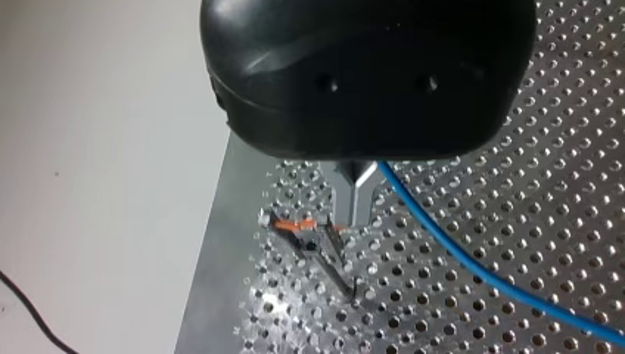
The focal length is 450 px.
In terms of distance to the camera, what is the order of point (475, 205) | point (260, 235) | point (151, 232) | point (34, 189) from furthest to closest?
1. point (34, 189)
2. point (151, 232)
3. point (260, 235)
4. point (475, 205)

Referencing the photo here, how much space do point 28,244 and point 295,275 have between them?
276mm

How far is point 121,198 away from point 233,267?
14.6 centimetres

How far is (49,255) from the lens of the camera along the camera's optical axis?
1.417 ft

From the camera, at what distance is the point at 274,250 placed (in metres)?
0.38

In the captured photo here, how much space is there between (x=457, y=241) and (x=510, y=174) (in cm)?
7.2

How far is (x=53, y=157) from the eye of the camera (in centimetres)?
48.4

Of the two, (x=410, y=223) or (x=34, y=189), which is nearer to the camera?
(x=410, y=223)

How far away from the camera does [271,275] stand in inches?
14.71

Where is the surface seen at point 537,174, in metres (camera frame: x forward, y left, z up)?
(0.362, -0.178, 0.010)

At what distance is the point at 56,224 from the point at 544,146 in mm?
457

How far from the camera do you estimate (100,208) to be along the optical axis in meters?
0.44

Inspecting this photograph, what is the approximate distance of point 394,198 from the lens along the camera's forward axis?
0.38m

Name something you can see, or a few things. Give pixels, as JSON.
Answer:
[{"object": "orange-marked clip", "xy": [298, 224]}, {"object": "blue cable", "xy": [472, 269]}]

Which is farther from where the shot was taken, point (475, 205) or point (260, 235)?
point (260, 235)

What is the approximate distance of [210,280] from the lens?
15.08 inches

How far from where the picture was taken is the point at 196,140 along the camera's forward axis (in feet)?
1.49

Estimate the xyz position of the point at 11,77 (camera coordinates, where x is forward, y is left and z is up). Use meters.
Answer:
(0.552, 0.376, 0.135)
